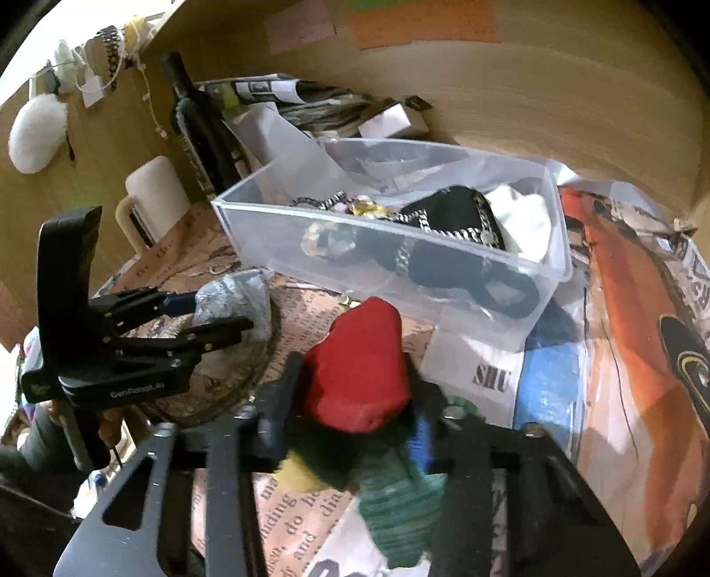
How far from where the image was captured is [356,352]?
0.106m

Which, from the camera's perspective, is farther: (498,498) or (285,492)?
(285,492)

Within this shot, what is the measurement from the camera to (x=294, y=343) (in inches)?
7.37

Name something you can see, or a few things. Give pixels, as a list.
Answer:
- white fluffy ball (36, 133)

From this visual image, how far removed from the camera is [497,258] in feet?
0.355

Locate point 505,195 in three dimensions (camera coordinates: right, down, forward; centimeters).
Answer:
(10.1, -6.3, 14.7)

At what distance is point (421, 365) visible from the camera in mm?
155

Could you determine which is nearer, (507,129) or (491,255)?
(491,255)

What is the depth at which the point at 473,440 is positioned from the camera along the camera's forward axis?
64 mm

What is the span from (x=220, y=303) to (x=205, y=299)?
0.049ft

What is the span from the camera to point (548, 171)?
0.163 m

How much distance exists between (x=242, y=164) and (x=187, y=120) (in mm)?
103

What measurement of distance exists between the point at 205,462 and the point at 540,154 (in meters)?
0.420

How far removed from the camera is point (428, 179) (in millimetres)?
279

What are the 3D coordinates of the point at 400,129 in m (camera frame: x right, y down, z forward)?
(0.063, -0.200, 0.285)

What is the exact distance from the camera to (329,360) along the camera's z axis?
10.6 centimetres

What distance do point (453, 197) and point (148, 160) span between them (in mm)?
440

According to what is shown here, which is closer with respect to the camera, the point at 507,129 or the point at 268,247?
the point at 268,247
